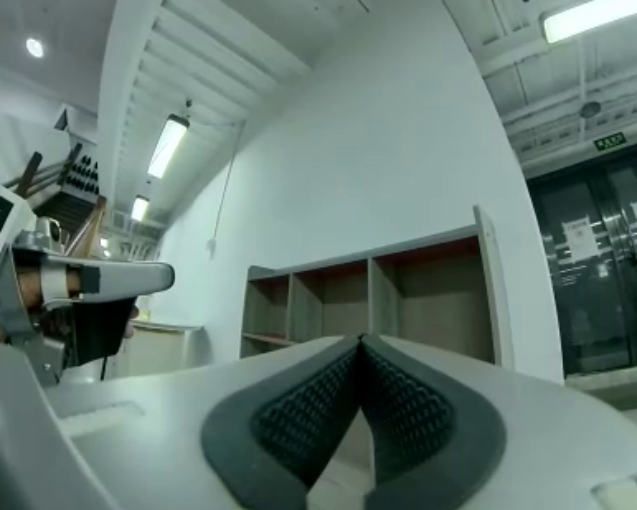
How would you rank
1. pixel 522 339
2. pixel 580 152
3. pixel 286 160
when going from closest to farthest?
pixel 522 339
pixel 286 160
pixel 580 152

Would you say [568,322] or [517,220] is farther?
[568,322]

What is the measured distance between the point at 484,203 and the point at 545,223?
2.62 meters

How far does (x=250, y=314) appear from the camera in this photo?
90.9 centimetres

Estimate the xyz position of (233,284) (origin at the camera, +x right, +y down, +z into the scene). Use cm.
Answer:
(-44.7, 15.9, 132.3)

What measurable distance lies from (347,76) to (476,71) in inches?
26.44

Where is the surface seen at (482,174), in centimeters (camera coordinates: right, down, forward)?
(38.4, -18.6, 48.5)

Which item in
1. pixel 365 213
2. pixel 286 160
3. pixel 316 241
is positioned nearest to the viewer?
pixel 365 213

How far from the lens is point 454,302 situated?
1.572ft

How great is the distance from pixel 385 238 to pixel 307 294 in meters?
0.29

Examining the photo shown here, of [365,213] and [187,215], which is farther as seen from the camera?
[187,215]

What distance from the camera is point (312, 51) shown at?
1.36m

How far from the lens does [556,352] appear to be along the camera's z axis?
1.045 feet

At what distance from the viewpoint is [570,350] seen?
1.66 metres

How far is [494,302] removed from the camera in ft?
1.11

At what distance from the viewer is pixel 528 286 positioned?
37.8 centimetres

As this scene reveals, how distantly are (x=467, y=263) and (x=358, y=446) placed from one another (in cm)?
52.6

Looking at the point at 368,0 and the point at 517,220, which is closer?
the point at 517,220

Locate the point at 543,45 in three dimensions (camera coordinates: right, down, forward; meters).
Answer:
(1.290, -1.230, 0.781)

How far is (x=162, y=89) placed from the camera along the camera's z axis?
1.71 metres

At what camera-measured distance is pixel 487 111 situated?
19.21 inches

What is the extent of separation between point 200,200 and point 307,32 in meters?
1.81

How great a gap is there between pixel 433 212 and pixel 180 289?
7.382 ft
